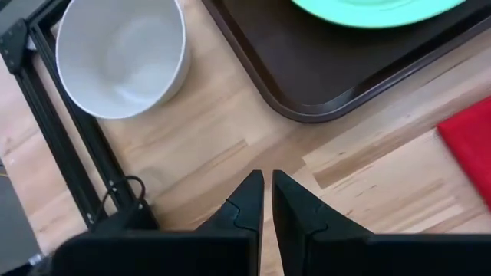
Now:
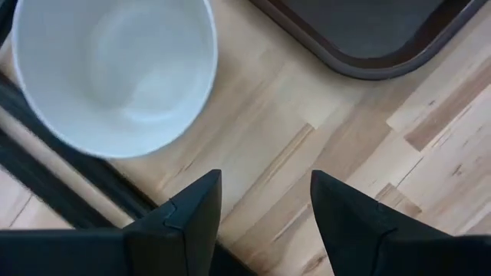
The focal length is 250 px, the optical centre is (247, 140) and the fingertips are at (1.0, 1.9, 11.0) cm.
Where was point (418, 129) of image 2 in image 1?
[326, 171]
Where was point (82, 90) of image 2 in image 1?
[94, 64]
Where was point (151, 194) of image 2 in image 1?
[118, 156]
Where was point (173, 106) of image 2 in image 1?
[148, 92]
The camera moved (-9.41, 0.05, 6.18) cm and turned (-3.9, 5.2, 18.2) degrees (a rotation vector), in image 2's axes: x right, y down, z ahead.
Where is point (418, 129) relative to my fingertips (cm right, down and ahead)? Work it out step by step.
Match in image 1: (326, 171)
Lens distortion: small
Without the rotation = (326, 171) rotated by (3.9, -5.2, -18.2) degrees = (305, 132)
Parallax in x = 305 - 418 = -113 px
Pixels from centre = 305 - 247 = 58 px
Depth = (focal length * move right - pixels from centre * move ahead) / parallax = (250 * (-9.41) - 58 * 6.18) / (-113) = (-2352.5 - 358.44) / (-113) = -2710.94 / (-113) = 24.0 cm
Right of the camera ~ 16.7 cm
Down from the camera ~ -1.1 cm
From the fingertips = (right, down, depth) - fingertips = (16.7, -1.1, 24.0) - (1.0, 1.9, 11.0) = (15.7, -3.0, 13.0) cm
Between the fingers? no
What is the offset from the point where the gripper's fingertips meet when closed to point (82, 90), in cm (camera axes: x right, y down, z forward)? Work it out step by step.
Match in image 1: (94, 64)
Lens distortion: small
Without the rotation = (94, 64) rotated by (3.9, -5.2, -18.2) degrees = (37, 100)
Parallax in x = 37 - 82 = -45 px
Pixels from centre = 37 - 247 = -210 px
Depth = (focal length * move right - pixels from centre * move ahead) / parallax = (250 * (-9.41) - (-210) * 6.18) / (-45) = (-2352.5 - (-1297.8)) / (-45) = -1054.7 / (-45) = 23.4 cm
Right of the camera ~ -15.7 cm
Down from the camera ~ -4.7 cm
From the fingertips = (right, down, depth) - fingertips = (-15.7, -4.7, 23.4) - (1.0, 1.9, 11.0) = (-16.7, -6.6, 12.4) cm
Between the fingers? no
